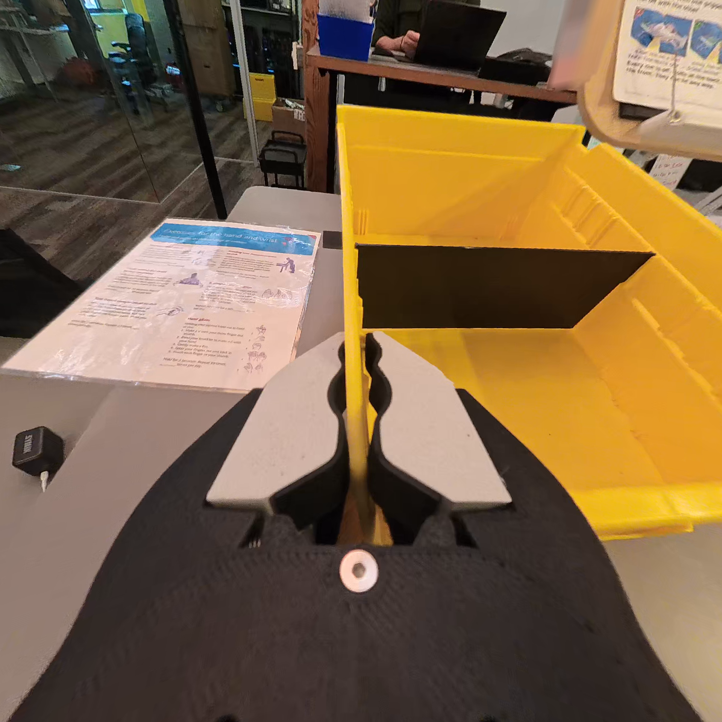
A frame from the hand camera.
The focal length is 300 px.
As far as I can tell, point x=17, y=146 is 10 feet from the camera.
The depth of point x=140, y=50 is 14 feet.
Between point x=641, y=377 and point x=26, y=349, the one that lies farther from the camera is point x=26, y=349.
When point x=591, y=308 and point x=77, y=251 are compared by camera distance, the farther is point x=77, y=251.
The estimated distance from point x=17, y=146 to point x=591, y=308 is 17 feet.
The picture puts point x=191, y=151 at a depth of 12 feet.
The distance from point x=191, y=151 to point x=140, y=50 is 8 feet.
